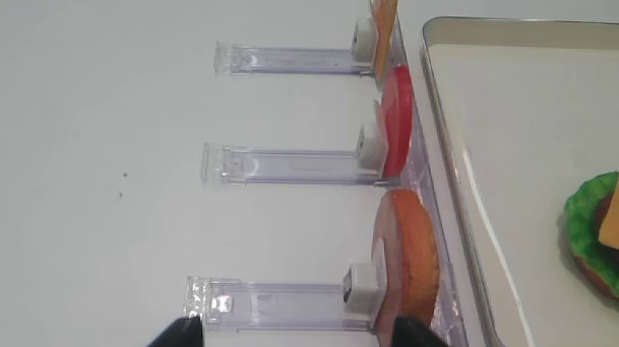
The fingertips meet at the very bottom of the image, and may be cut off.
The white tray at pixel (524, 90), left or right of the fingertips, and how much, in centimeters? It comes to 22.1 cm right.
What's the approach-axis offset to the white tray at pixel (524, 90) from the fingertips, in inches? 15.1 in more.
